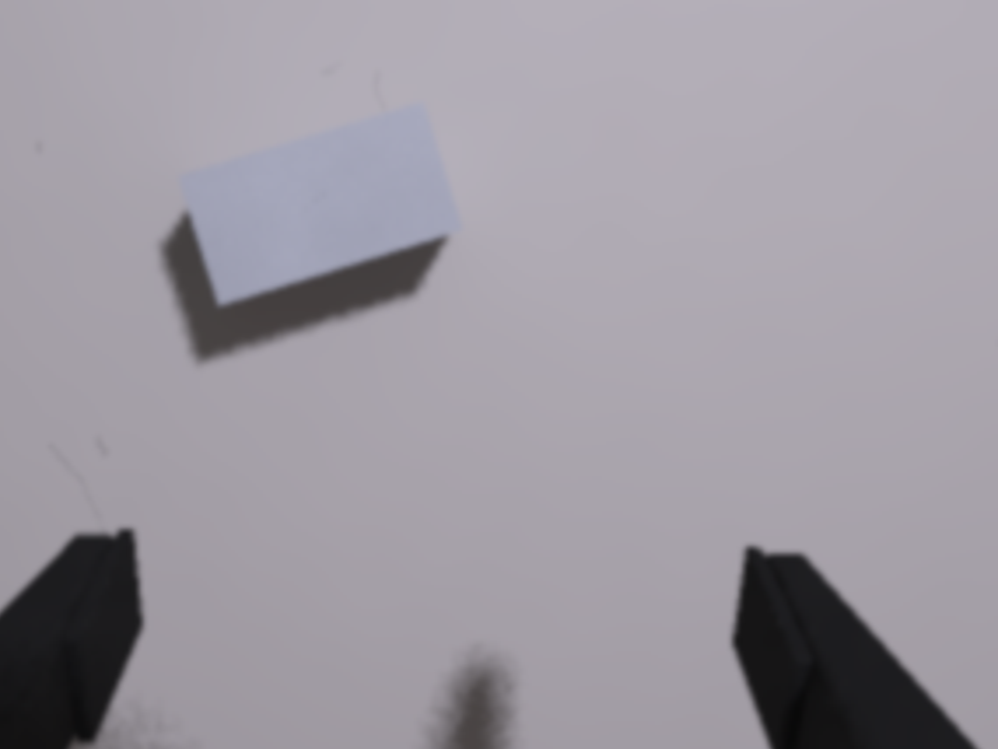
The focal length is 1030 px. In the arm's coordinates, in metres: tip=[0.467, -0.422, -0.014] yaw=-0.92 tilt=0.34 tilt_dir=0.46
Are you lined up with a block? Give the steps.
Block: at (320, 204)
Going straight down, the gripper lands at: (412, 441)
Gap right in the image ≈ -0.018 m
Gap up in the image ≈ 0.044 m
Image right, in the arm's axes = (cos(yaw), sin(yaw)) = (cos(-0.92), sin(-0.92)) = (0.606, -0.796)
Image up, in the arm's axes = (-sin(yaw), cos(yaw)) = (0.796, 0.606)
Move = gap right × image right + gap up × image up = -0.018 × (0.606, -0.796) + 0.044 × (0.796, 0.606) = (0.024, 0.041) m
Goal = tip + move = (0.467, -0.422) + (0.024, 0.041) = (0.491, -0.381) m
Distance to move = √(0.024² + 0.041²) = 0.048 m
Lined up (within 0.02 m)? 0.048 ≥ 0.02, so no
